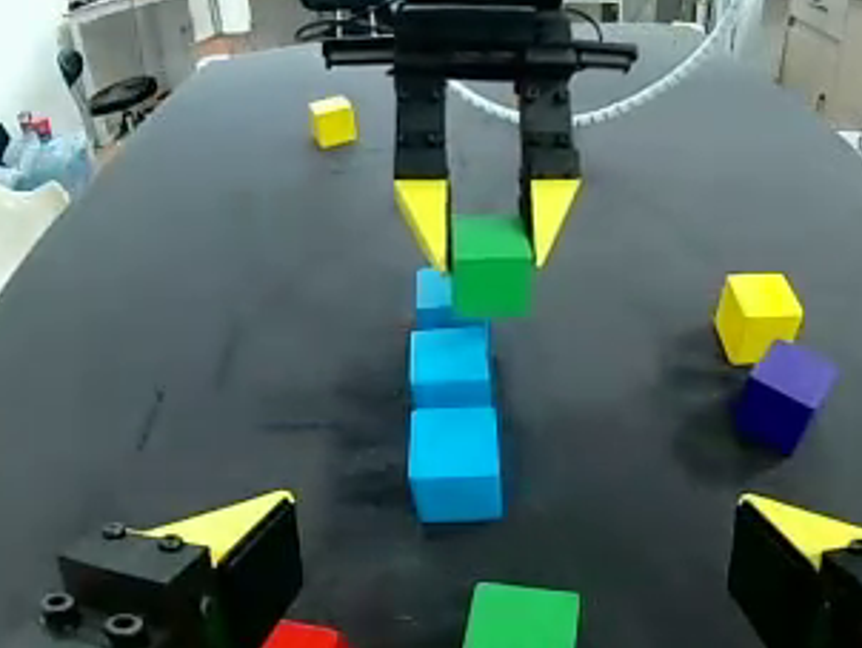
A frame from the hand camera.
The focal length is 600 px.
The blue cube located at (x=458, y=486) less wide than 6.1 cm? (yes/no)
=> yes
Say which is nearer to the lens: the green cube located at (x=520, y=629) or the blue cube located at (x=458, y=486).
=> green cube
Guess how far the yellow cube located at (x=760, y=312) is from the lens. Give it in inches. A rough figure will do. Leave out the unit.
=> 10
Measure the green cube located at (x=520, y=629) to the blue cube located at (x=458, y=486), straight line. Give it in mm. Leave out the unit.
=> 58
